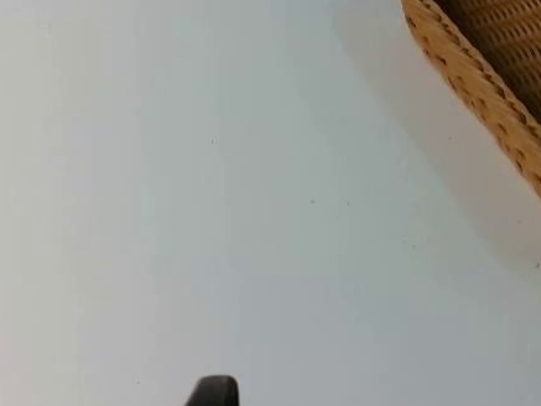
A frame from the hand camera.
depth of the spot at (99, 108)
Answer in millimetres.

About 555 millimetres

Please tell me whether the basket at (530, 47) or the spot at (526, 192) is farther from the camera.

The basket at (530, 47)

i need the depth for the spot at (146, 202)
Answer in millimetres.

About 497 millimetres

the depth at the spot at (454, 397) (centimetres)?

About 40.4 centimetres

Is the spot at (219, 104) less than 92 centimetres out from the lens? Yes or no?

Yes

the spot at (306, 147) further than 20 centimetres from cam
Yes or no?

Yes

